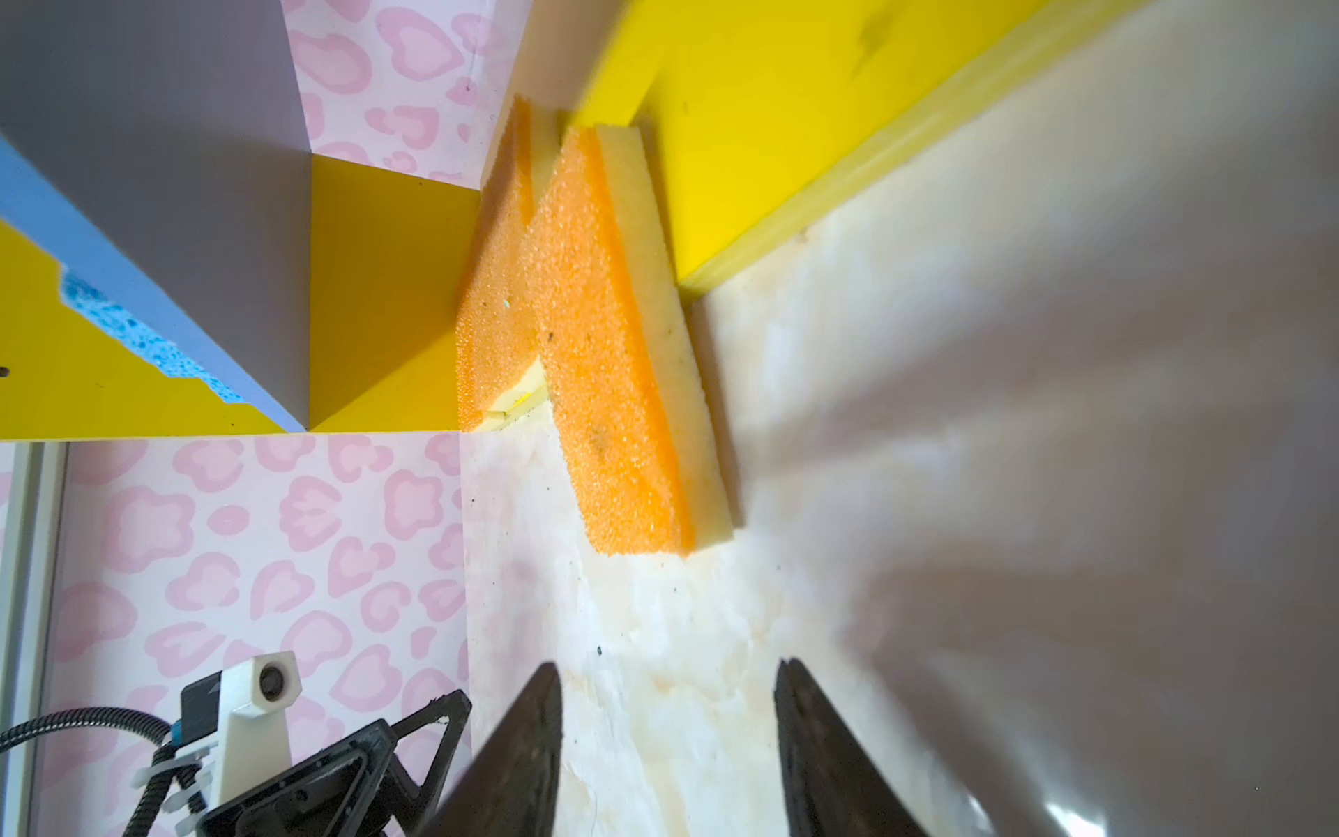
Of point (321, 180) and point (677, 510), point (677, 510) is lower.
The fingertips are 4 cm off the table.
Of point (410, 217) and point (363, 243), point (363, 243) is higher.
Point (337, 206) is 12 cm above the table.
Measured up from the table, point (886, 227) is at 0 cm.
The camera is 9 cm above the table.
